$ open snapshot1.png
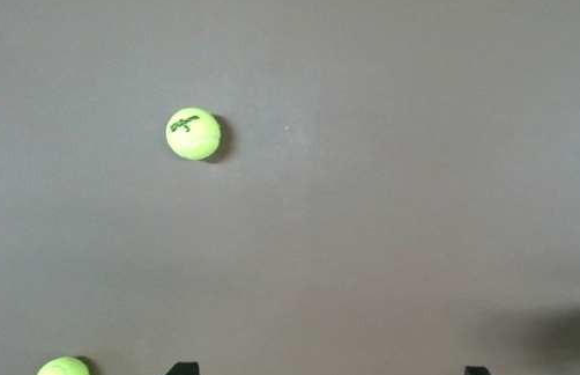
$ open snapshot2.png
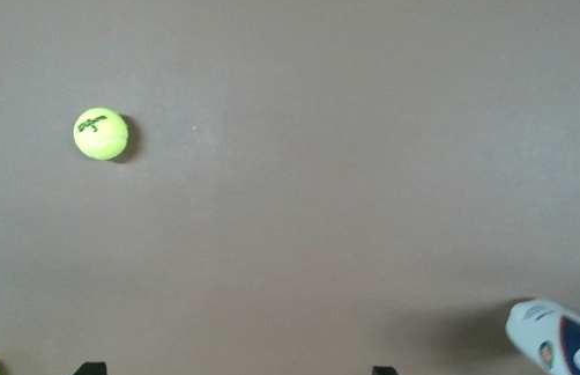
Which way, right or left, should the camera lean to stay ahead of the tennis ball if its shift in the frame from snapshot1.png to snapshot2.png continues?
left
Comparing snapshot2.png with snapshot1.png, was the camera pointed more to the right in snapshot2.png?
yes
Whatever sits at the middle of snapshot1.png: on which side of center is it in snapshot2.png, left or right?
left
